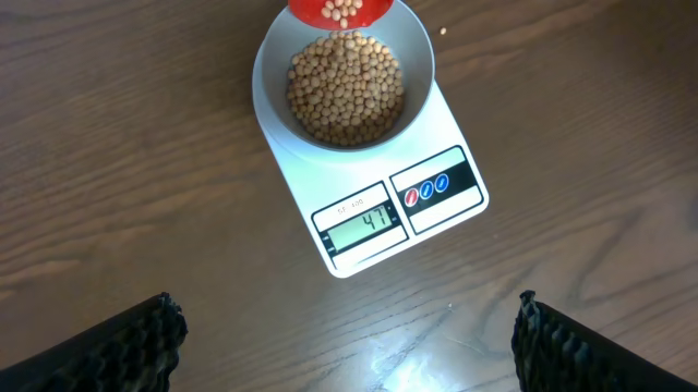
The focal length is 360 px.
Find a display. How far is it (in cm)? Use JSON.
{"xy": [364, 224], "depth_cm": 29.9}
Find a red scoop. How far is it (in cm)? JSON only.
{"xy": [323, 22], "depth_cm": 21.3}
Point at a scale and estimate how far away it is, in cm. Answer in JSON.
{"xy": [384, 194], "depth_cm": 29.9}
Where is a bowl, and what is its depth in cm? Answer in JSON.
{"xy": [398, 32], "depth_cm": 26.5}
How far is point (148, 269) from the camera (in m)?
0.31
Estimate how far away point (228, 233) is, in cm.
31.4
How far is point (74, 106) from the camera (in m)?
0.32
